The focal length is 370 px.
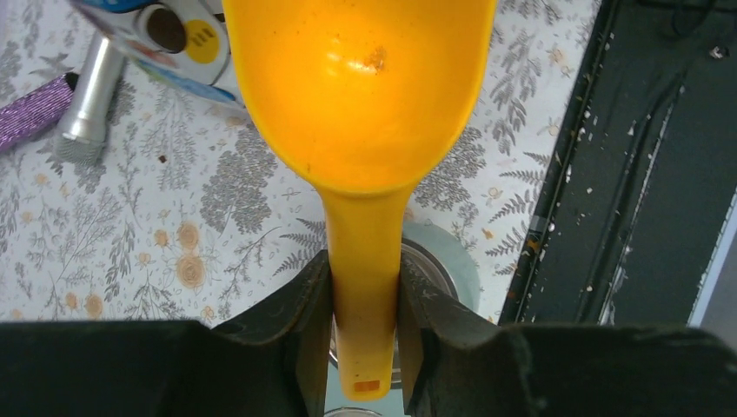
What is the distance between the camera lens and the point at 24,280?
0.51 m

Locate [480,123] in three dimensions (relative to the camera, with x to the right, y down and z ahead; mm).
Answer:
(100, -81, 339)

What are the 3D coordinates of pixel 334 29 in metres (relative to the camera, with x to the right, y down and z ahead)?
(-0.008, -0.039, 0.080)

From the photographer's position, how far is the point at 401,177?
9.5 cm

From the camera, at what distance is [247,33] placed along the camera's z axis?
3.13 inches

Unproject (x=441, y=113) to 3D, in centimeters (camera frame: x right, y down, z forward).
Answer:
(1.7, -2.4, 9.1)

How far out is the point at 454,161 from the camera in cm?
34.7

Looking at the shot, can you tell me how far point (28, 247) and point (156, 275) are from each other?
21.8 cm

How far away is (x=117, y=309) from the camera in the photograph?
1.525 ft

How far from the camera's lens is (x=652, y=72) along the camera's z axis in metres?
0.30

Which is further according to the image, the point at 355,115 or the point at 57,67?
the point at 57,67

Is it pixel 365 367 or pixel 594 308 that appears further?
pixel 594 308

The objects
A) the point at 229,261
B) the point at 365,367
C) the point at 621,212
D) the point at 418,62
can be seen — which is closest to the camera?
the point at 418,62

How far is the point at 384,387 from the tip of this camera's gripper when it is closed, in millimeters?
56

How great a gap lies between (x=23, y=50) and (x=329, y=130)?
63.4 cm

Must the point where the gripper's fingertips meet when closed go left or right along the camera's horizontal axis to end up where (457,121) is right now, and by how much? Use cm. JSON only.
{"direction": "right", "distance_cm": 2.4}

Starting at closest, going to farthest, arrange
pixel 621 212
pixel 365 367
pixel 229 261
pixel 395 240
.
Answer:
1. pixel 395 240
2. pixel 365 367
3. pixel 621 212
4. pixel 229 261

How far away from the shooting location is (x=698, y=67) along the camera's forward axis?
29.0 centimetres

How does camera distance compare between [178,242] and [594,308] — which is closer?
[594,308]

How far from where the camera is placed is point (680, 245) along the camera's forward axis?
29.8cm

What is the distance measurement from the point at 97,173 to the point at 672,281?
24.40 inches

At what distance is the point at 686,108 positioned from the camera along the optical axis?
293 millimetres

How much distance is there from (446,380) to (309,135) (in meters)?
0.06

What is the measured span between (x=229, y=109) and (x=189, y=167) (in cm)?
8.2

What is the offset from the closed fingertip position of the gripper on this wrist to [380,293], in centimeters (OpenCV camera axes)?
(0.5, 0.7, -3.1)

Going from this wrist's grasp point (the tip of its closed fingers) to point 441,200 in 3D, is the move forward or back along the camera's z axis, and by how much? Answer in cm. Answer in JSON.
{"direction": "forward", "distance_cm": 20.2}

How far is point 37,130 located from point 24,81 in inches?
3.29
